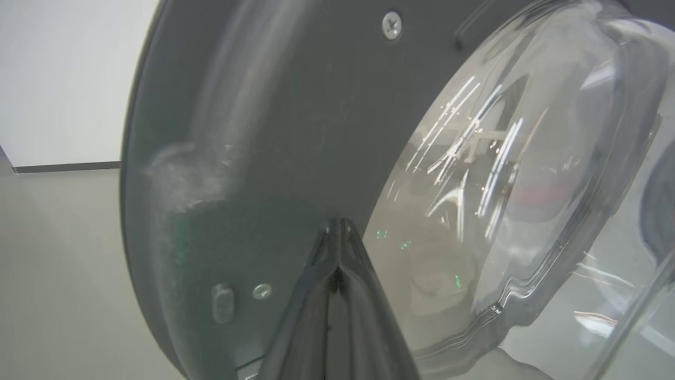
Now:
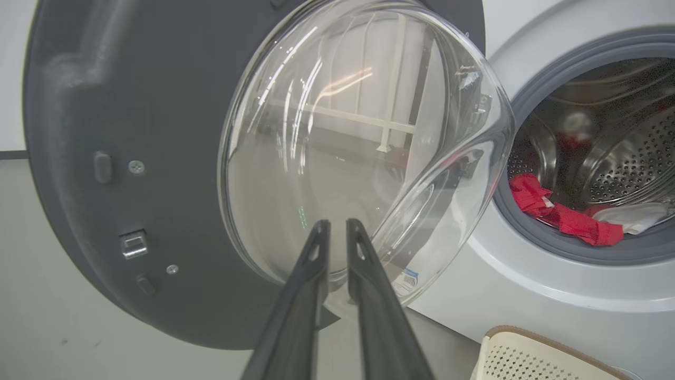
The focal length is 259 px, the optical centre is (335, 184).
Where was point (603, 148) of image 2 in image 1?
out of view
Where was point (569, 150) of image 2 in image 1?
out of view
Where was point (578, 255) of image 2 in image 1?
out of view
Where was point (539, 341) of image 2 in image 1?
out of view
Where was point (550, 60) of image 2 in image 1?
out of view
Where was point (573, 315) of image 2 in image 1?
out of view
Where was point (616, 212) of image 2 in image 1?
out of view
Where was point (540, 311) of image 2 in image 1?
out of view
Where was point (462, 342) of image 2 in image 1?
out of view
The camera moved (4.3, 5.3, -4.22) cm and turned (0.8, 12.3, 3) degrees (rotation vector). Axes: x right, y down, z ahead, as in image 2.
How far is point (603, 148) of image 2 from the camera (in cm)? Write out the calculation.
In image 1: out of view, so can't triangulate
Estimated depth ≈ 56.9 cm
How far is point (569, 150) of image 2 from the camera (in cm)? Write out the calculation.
In image 1: out of view, so can't triangulate
Estimated depth ≈ 61.0 cm
